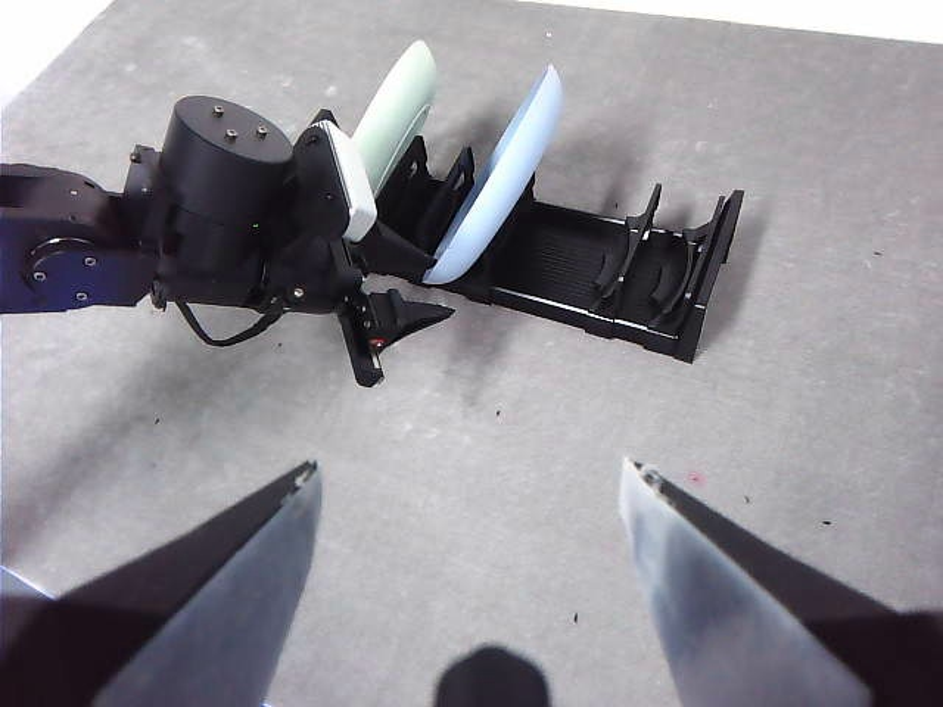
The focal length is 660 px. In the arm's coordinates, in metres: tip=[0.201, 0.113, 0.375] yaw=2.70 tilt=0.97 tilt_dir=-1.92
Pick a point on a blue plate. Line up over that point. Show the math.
Blue plate: at (509, 162)
Where the gripper would land: (548, 701)
Offset right in the picture ≈ -0.006 m
Offset up in the picture ≈ 0.301 m
Picture right, in the arm's axes = (cos(yaw), sin(yaw)) = (cos(2.70), sin(2.70)) = (-0.904, 0.427)
Picture up, in the arm's axes = (-sin(yaw), cos(yaw)) = (-0.427, -0.904)
Move = offset right · picture right + offset up · picture up = -0.006 · (-0.904, 0.427) + 0.301 · (-0.427, -0.904) = (-0.123, -0.275) m
Goal = tip + move = (0.201, 0.113) + (-0.123, -0.275) = (0.078, -0.162) m
Distance to move = √((-0.123)² + (-0.275)²) = 0.301 m
Lined up to begin with (within 0.02 m)? 0.301 ≥ 0.02, so no
